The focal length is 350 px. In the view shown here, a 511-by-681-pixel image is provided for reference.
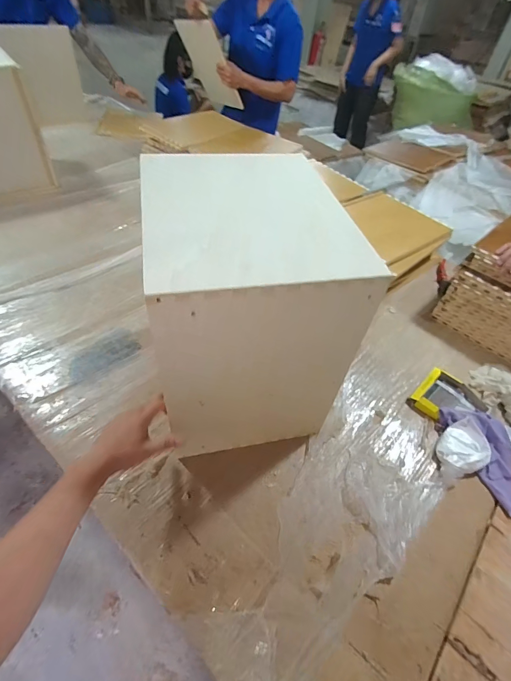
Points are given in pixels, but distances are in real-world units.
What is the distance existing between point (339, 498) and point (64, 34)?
2016 mm

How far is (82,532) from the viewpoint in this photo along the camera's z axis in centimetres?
114.3

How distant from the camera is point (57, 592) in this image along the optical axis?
3.453 ft

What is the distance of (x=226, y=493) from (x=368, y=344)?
491 mm

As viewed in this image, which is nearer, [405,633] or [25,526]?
[25,526]

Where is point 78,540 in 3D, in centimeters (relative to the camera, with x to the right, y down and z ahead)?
(-57.4, 64.6, 112.8)

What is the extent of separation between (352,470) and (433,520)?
0.147 m

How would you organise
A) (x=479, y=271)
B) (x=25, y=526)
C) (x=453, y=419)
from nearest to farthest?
(x=25, y=526) < (x=453, y=419) < (x=479, y=271)

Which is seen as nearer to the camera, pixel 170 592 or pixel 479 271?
pixel 170 592

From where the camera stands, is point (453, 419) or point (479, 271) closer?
point (453, 419)

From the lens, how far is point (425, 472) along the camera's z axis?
25.38 inches

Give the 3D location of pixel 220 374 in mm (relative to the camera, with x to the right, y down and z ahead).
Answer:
(-48, 46, 475)

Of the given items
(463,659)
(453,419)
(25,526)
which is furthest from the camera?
(453,419)

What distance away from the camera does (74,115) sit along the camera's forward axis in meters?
1.676

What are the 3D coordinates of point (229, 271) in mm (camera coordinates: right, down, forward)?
(-28, -75, 381)

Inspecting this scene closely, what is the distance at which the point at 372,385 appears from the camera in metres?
0.778

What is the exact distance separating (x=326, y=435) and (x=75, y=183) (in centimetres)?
128.5

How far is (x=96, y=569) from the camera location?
43.84 inches

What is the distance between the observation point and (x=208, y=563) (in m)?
0.527

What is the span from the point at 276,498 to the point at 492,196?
156.6 centimetres

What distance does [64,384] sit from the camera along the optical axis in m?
0.710

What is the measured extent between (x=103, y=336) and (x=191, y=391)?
419 mm

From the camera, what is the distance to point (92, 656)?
100.3 cm
